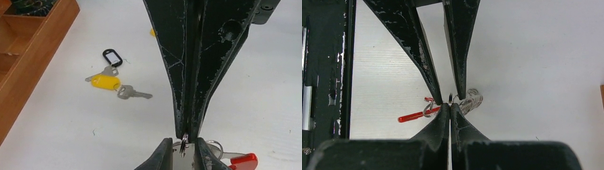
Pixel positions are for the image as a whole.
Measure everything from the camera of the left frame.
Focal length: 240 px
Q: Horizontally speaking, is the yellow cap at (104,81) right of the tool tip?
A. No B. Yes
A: A
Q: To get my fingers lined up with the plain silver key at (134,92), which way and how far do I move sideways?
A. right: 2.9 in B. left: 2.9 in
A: B
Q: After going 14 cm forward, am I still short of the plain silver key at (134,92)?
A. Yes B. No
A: A
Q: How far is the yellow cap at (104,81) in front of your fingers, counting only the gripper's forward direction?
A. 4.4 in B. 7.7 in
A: B
